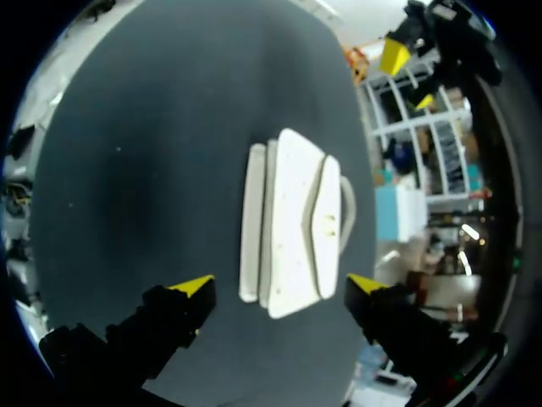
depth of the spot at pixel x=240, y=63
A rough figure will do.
22 centimeters
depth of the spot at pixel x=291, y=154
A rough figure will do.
19 centimeters
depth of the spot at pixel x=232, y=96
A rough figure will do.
21 centimeters
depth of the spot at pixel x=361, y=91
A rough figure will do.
249 centimeters
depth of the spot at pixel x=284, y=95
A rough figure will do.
27 centimeters
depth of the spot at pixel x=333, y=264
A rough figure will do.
23 centimeters
